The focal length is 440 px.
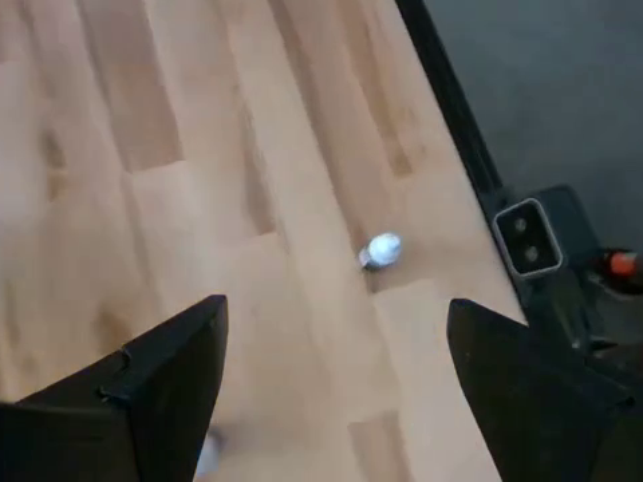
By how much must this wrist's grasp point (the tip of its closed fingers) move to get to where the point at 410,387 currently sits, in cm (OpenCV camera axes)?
(4.8, 7.0, 15.6)

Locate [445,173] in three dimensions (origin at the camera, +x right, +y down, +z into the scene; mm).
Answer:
(85, -47, 303)

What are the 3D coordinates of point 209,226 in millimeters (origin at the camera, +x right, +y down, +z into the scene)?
(-72, -9, 275)

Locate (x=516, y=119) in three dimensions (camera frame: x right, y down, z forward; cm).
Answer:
(57.7, -36.0, 130.4)

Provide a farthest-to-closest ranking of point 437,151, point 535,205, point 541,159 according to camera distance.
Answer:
point 541,159 > point 437,151 > point 535,205

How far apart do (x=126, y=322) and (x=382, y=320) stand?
0.156m

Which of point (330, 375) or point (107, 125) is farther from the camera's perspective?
point (107, 125)

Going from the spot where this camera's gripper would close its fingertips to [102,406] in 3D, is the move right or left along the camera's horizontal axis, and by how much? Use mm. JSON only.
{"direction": "left", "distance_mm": 35}

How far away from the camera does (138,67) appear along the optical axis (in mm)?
295

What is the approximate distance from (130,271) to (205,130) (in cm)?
10.5

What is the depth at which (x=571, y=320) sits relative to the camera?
0.266 m

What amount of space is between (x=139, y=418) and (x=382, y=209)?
246 millimetres

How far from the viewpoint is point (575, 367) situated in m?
0.073

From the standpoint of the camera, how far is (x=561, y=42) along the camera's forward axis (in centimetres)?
139.6

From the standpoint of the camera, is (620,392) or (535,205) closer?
(620,392)

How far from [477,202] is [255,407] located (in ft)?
0.649

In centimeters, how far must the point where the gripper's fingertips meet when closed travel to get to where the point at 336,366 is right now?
16.4

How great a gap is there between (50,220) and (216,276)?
0.109 metres

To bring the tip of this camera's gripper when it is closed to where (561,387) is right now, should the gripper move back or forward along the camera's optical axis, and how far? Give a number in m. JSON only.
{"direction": "back", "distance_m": 0.040}

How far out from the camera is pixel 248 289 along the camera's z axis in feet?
0.880

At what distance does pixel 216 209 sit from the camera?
0.278 meters

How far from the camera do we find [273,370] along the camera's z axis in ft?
0.848

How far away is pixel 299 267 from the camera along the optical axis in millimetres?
275

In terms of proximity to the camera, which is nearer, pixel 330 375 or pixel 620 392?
pixel 620 392

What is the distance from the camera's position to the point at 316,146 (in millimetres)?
297

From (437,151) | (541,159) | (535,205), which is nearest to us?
(535,205)

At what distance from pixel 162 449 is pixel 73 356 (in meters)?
0.217
